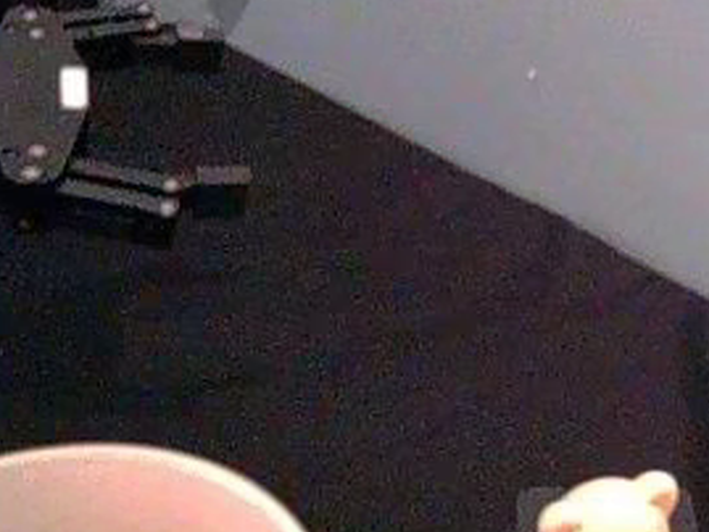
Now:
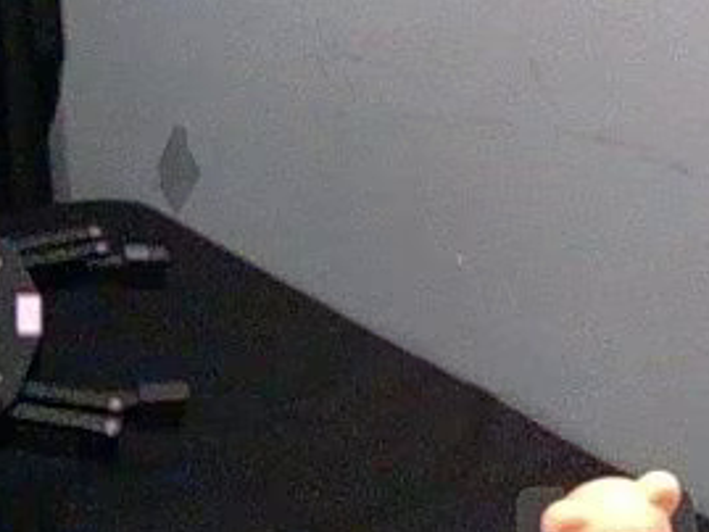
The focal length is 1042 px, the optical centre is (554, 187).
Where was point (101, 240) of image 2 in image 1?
[151, 18]
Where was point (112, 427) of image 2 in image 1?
[167, 208]
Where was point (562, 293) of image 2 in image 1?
[646, 107]
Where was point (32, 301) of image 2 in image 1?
[78, 75]
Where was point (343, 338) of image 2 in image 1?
[406, 159]
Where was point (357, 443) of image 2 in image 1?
[424, 260]
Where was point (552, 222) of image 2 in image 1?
[637, 29]
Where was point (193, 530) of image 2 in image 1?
[257, 338]
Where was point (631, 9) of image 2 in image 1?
out of view
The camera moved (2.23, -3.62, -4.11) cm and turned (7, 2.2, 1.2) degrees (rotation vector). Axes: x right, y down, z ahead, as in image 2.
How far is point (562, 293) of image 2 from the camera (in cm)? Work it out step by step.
Match in image 1: (646, 107)
Lens distortion: small
Corrected for the turn = (646, 107) rotated by (-7, -2.2, -1.2) degrees = (605, 233)
Shift in y = 233 - 293 = -60 px
Pixels from centre = 233 - 187 = 46 px
Depth = (focal length × move down - pixels from centre × move ahead) / shift = (1042 × (-3.62) - 46 × (-4.11)) / (-60) = (-3772.04 - (-189.06)) / (-60) = -3582.98 / (-60) = 59.7 cm
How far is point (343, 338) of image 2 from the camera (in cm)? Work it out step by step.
Match in image 1: (406, 159)
Lens distortion: small
Corrected for the turn = (406, 159) rotated by (-7, -2.2, -1.2) degrees = (365, 290)
Shift in y = 290 - 338 = -48 px
Pixels from centre = 290 - 187 = 103 px
Depth = (focal length × move down - pixels from centre × move ahead) / shift = (1042 × (-3.62) - 103 × (-4.11)) / (-48) = (-3772.04 - (-423.33)) / (-48) = -3348.71 / (-48) = 69.8 cm
